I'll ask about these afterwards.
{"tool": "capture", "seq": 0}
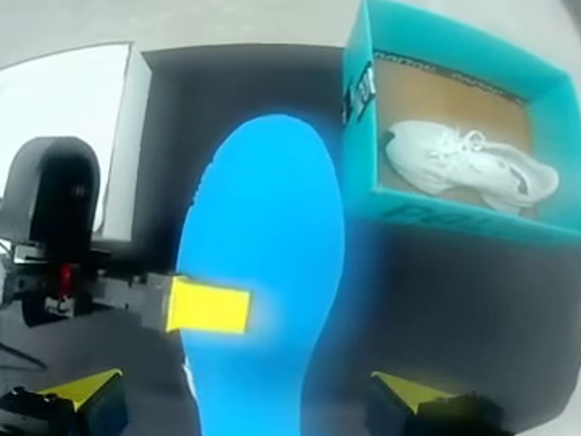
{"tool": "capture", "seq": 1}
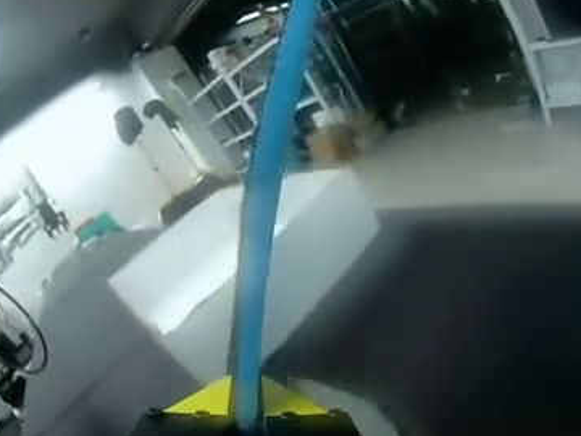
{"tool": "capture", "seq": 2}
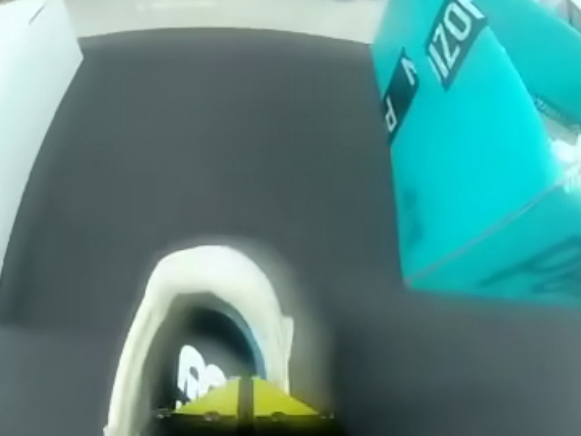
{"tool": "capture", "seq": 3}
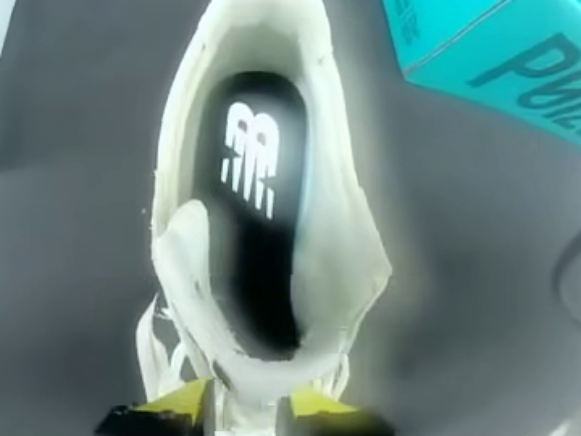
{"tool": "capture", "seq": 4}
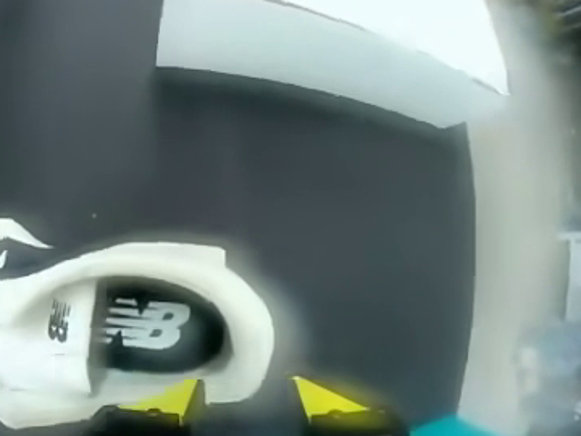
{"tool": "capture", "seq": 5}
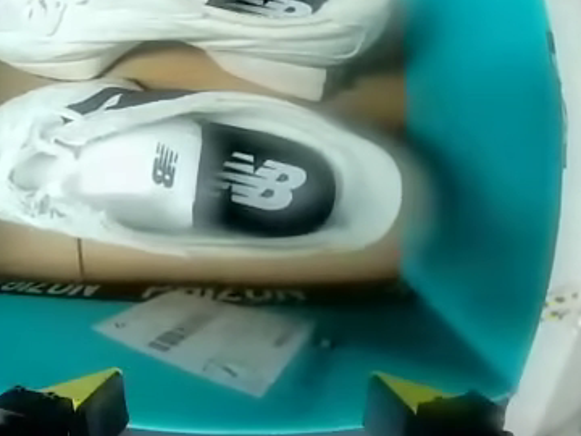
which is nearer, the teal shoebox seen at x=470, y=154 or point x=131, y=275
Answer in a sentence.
The closer one is the teal shoebox seen at x=470, y=154.
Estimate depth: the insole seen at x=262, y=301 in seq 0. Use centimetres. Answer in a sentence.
The insole seen at x=262, y=301 in seq 0 sits about 17.1 cm away.
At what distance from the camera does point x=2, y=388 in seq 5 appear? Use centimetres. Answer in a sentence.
The depth is 9.5 cm.
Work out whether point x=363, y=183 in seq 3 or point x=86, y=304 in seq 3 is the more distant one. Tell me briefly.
Point x=363, y=183 in seq 3, by depth.
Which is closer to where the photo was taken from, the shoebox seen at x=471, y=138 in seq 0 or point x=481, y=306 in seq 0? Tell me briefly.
Looks like the shoebox seen at x=471, y=138 in seq 0.
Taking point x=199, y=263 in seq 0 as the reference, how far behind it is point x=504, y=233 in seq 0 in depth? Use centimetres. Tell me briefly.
By about 29.5 cm.
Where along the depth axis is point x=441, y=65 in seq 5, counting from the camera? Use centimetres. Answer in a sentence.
The depth is 18.9 cm.
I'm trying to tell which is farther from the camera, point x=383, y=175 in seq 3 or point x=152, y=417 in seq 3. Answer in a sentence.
Point x=383, y=175 in seq 3 is deeper.
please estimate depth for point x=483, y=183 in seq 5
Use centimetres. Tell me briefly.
16.2 cm.
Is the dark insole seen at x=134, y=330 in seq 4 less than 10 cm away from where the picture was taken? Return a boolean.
false
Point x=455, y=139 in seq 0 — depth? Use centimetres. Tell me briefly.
Estimated at 42.9 cm.
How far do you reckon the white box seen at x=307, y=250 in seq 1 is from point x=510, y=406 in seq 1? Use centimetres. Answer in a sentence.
It's about 25.3 cm.
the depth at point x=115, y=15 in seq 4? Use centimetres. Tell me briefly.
Estimated at 21.8 cm.
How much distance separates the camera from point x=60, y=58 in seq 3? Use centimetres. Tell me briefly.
Around 18.3 cm.
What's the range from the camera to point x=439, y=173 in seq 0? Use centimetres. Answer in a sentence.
It's about 45.3 cm away.
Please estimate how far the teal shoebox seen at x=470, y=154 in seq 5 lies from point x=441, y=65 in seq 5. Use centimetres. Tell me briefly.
~6.4 cm
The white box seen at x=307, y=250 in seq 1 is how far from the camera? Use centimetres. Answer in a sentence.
The camera is 36.4 cm from the white box seen at x=307, y=250 in seq 1.
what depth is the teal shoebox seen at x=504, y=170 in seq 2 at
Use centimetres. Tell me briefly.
Maybe 14.2 cm.
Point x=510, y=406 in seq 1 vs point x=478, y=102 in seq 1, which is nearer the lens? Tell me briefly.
Closer: point x=510, y=406 in seq 1
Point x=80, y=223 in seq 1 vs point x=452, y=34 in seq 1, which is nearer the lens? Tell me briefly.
Closer: point x=452, y=34 in seq 1
